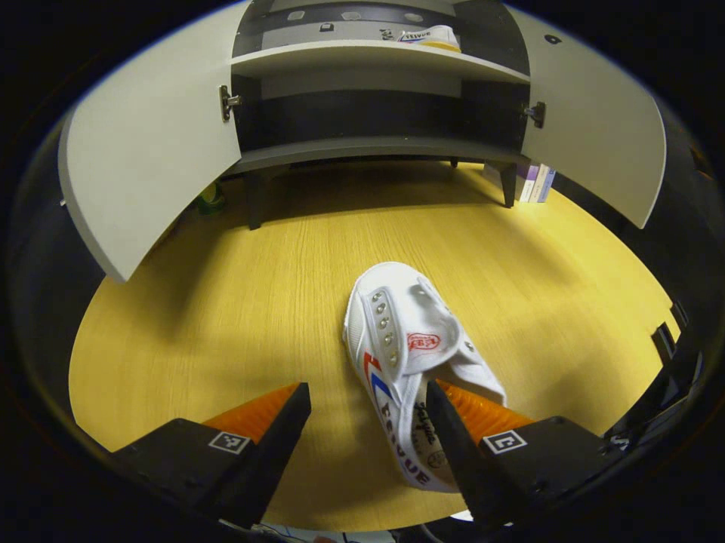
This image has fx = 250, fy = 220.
From where the picture was taken, the table near column 223, row 302 is about 241 mm away.
Seen from the camera, point column 280, row 246 lies at a depth of 312 mm.
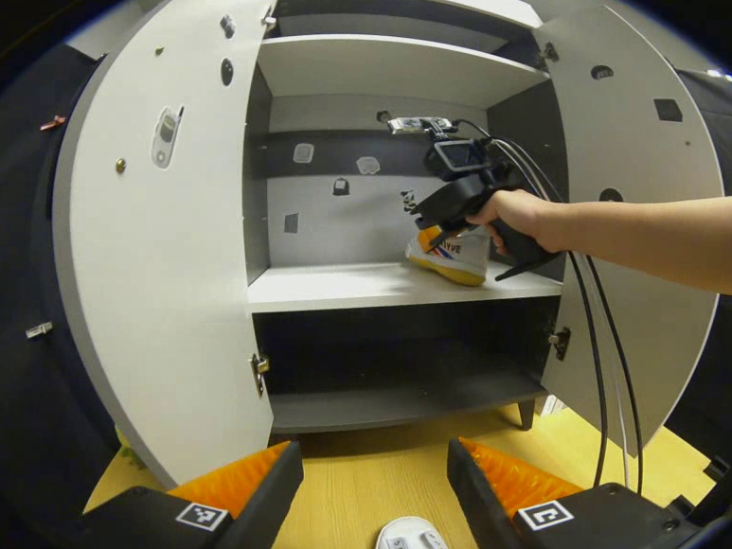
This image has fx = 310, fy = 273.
From where the picture was taken, point column 182, row 496 is about 66 mm away.
Seen from the camera, point column 367, row 120 lies at a depth of 571 mm.
